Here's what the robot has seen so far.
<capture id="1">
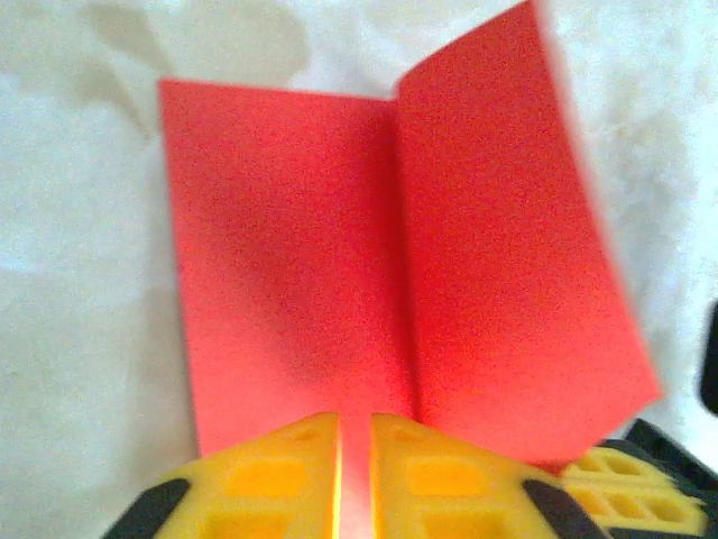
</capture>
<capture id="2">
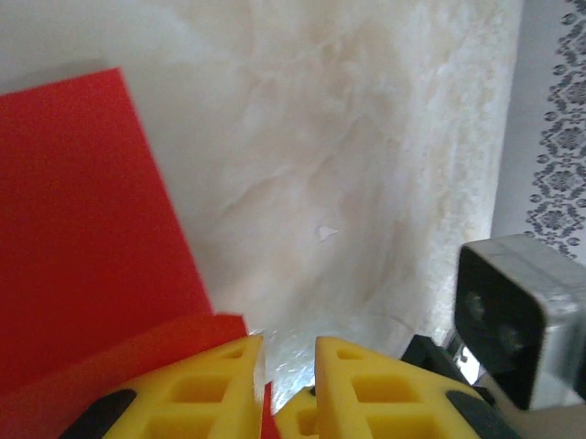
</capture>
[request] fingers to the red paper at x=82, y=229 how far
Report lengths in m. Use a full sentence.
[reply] The distance from the fingertips to the red paper at x=82, y=229 is 0.058 meters.
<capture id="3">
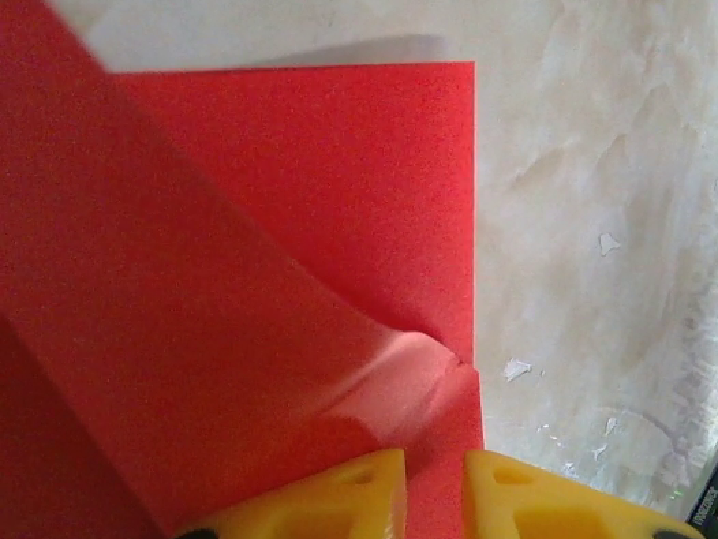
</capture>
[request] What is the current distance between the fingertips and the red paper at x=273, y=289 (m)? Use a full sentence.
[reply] From the fingertips, the distance to the red paper at x=273, y=289 comes to 0.046 meters.
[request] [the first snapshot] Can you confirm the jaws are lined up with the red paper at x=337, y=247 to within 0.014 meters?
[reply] No
